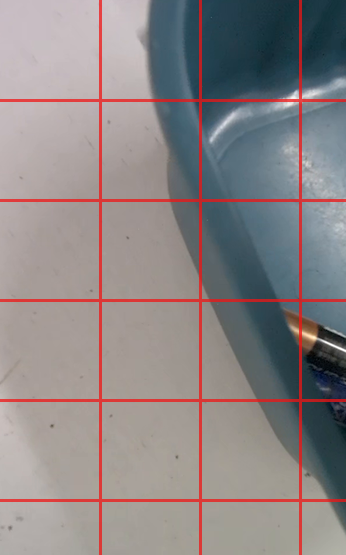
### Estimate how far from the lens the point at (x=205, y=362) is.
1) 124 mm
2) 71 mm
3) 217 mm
1

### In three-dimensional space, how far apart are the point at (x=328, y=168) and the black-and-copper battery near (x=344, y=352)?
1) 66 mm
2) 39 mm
1

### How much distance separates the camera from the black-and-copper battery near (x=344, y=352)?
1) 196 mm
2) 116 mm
2

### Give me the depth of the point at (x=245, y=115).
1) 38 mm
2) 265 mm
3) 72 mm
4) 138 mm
4

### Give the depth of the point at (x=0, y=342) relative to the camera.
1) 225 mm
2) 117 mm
2

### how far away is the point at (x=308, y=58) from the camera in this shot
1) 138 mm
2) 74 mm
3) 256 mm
1

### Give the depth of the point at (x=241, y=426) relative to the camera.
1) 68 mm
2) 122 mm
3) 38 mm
2

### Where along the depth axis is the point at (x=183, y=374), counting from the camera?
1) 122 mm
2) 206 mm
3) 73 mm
1

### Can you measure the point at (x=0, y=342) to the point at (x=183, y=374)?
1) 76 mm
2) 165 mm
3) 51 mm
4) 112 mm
3

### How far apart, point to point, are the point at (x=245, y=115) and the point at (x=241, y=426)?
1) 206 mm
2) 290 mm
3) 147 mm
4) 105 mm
4

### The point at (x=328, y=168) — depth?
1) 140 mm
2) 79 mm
1

